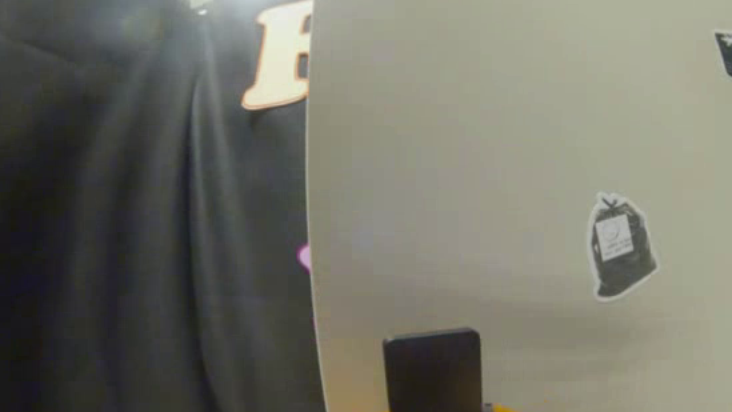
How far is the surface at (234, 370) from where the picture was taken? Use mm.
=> about 756 mm
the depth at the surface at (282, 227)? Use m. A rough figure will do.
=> about 0.82 m
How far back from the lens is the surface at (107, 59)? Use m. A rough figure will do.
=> about 0.70 m
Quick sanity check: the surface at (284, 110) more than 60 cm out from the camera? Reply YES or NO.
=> YES
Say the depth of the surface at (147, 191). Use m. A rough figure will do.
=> about 0.76 m
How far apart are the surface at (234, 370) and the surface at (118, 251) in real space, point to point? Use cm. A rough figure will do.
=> about 33 cm
